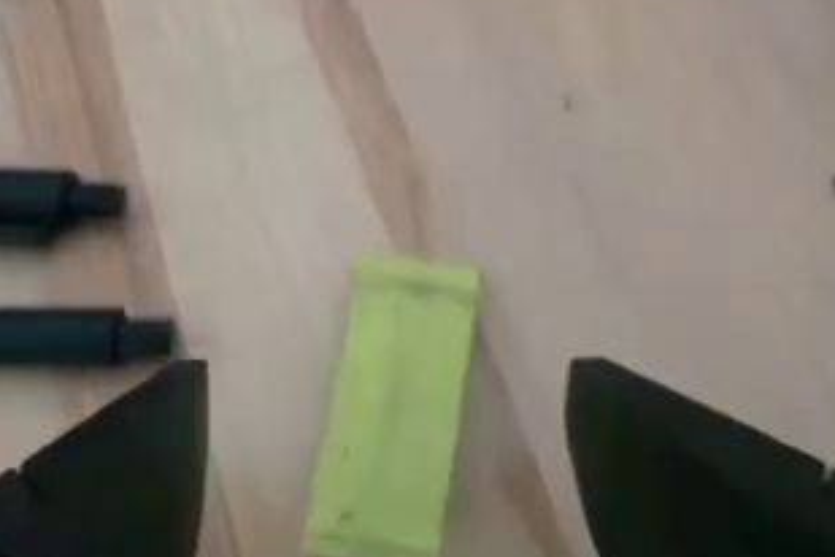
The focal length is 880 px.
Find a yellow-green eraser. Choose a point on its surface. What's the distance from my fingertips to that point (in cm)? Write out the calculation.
Where the fingertips would meet: pixel (388, 393), depth ≈ 10.9 cm
Yellow-green eraser: pixel (385, 469), depth ≈ 13.4 cm
Forward = object depth - fingertip depth = 13.4 - 10.9 = 2.5 cm
Right of the fingertips ≈ 0.2 cm
Down from the fingertips ≈ 1.6 cm
Total distance = √(forward² + right² + down²) = √(2.5² + 0.2² + 1.6²) = 3.0 cm
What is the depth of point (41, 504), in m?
0.068
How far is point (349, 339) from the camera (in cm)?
14.2
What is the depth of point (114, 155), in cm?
16.1
